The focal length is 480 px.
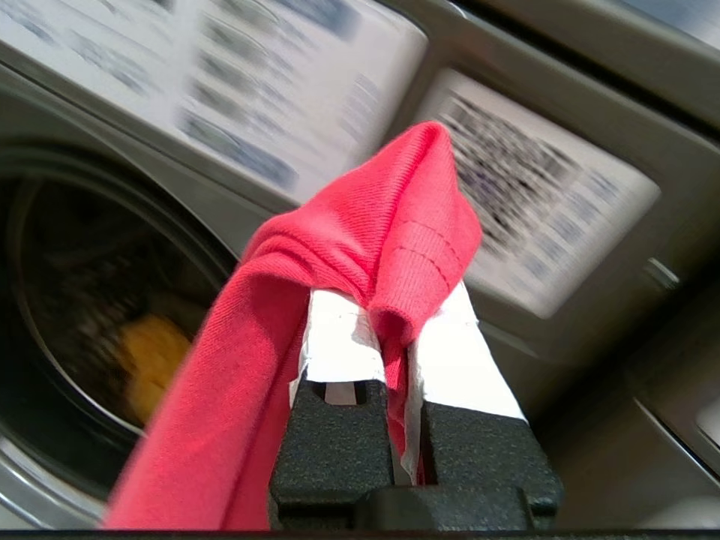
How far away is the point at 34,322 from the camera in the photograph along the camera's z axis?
61.3 centimetres

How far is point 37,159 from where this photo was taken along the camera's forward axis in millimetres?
389

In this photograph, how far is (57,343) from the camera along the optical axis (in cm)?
64.3

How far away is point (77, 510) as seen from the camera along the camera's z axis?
61.0cm
